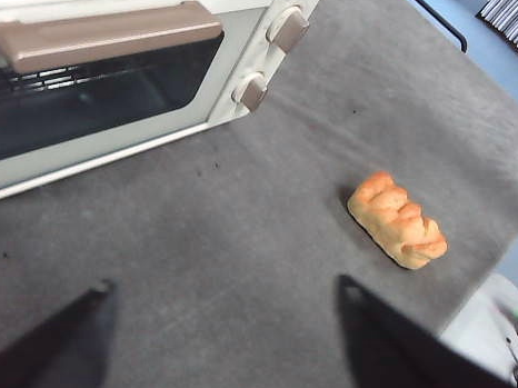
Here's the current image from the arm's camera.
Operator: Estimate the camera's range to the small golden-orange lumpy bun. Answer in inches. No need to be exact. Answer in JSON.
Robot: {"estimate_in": 20}
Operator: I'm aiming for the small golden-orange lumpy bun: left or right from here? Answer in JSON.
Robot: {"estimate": "right"}
